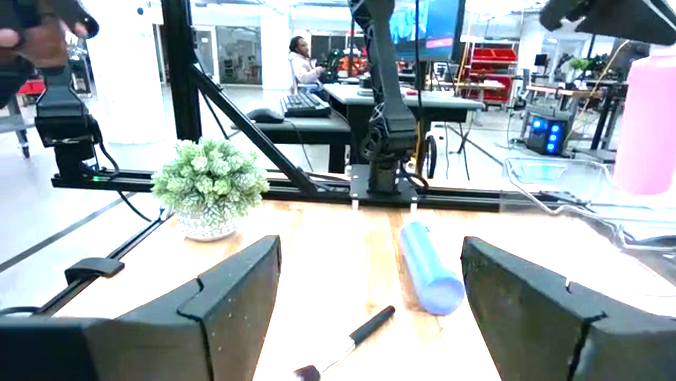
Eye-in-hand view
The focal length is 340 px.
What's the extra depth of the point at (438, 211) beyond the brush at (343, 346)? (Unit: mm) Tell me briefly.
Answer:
Roughly 316 mm farther from the camera.
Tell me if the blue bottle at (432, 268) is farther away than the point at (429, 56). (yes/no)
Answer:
no
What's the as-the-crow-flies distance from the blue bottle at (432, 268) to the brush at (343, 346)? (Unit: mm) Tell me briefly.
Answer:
It's about 128 mm.
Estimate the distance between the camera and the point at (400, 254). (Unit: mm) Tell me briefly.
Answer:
It's roughly 485 mm from the lens.
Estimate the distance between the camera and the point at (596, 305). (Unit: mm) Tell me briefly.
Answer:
That's 64 mm.
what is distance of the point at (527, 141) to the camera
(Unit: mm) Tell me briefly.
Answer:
Approximately 4380 mm.
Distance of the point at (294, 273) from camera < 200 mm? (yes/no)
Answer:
no
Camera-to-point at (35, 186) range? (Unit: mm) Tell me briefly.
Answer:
Roughly 2725 mm.
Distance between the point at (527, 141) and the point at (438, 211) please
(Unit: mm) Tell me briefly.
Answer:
Close to 4424 mm.
